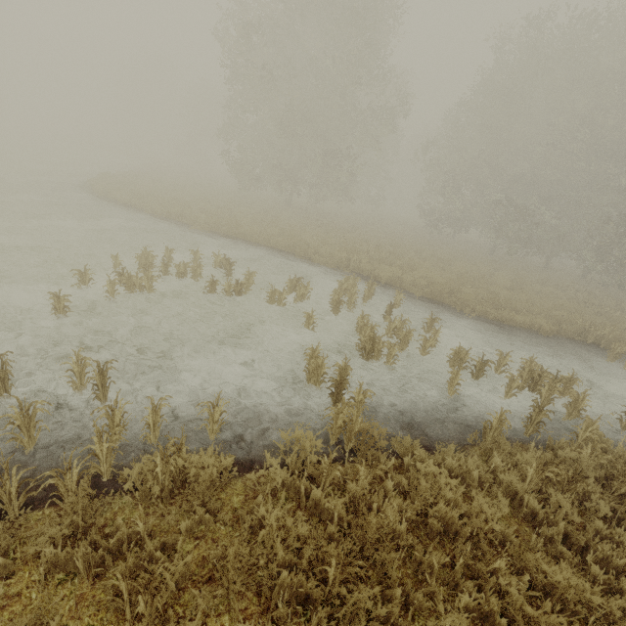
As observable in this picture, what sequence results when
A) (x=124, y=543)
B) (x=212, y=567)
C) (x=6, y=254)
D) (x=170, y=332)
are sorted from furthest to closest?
(x=6, y=254), (x=170, y=332), (x=124, y=543), (x=212, y=567)

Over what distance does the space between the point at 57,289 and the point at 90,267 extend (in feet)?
5.99

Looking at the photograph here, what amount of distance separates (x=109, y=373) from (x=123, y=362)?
0.40 metres

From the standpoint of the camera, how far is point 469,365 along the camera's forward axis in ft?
28.5

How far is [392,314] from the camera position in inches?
398

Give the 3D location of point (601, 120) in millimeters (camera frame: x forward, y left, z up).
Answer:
(18703, -17213, 11485)

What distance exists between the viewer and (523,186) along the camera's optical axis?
23797mm

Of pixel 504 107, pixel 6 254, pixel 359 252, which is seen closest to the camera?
pixel 6 254

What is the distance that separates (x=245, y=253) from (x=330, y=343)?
749 cm

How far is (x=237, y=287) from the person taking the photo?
9289 millimetres

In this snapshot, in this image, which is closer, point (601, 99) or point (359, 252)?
point (359, 252)

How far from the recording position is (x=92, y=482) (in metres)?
3.67

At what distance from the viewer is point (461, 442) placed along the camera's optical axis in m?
5.57

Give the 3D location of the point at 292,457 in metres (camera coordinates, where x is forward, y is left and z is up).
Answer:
(4.29, 0.27, -1.98)

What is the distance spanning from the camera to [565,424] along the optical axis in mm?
6848

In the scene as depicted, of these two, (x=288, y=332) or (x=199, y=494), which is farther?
(x=288, y=332)

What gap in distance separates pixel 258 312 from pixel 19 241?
877cm

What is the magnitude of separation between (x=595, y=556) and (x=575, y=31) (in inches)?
1162

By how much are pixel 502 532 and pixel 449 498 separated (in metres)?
0.73

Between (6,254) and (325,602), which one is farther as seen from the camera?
(6,254)

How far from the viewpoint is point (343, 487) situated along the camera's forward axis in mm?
4176
